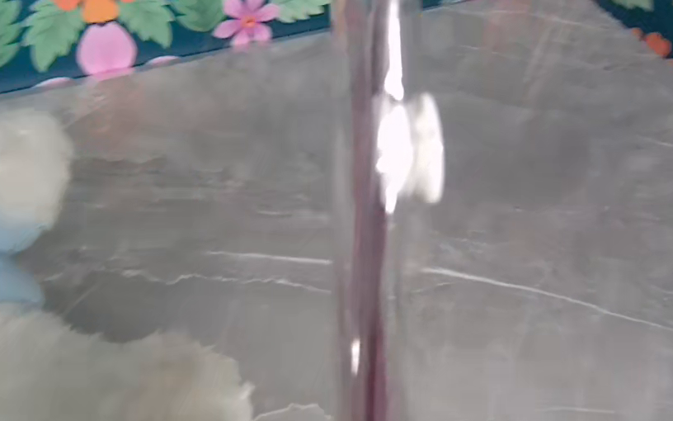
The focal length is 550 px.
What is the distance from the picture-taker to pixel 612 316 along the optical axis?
0.38 m

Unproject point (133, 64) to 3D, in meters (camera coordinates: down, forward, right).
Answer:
(-0.117, 0.477, -0.170)

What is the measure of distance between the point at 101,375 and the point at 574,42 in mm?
578

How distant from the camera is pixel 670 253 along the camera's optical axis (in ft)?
1.39

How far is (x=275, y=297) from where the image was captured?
1.149 feet

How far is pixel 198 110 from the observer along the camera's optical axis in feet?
1.44

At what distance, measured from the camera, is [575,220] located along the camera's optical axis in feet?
1.41

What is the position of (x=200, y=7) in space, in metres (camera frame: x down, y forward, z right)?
(-0.163, 0.471, -0.114)

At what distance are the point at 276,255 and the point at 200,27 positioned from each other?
0.23m

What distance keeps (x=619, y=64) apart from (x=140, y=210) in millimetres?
515

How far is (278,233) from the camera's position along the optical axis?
0.38 meters

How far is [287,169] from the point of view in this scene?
1.364ft

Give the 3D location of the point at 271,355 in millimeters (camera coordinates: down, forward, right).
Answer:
(77, 328, -36)

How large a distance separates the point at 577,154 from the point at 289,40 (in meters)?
0.28

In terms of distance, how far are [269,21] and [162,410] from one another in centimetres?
39.4

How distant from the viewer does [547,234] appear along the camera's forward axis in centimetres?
41.6

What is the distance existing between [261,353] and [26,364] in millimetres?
133

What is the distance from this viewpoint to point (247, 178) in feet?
1.33
